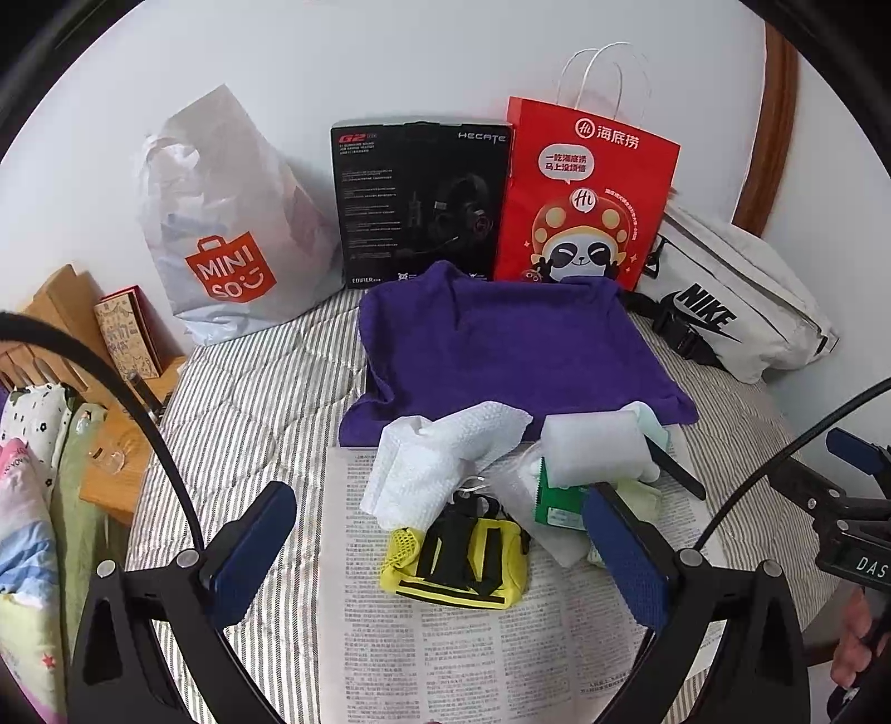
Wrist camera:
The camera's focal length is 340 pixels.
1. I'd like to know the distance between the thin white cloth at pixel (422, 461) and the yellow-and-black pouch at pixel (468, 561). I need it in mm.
About 84mm apart.
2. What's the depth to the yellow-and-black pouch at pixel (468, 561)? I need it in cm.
I'd say 22.9cm.
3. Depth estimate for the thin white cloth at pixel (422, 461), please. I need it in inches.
About 9.9in from the camera.
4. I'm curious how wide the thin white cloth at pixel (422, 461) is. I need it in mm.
Around 66mm across.
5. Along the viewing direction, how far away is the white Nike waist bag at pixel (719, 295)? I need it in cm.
About 35.3cm.
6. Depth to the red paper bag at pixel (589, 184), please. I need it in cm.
Depth: 35.0cm.
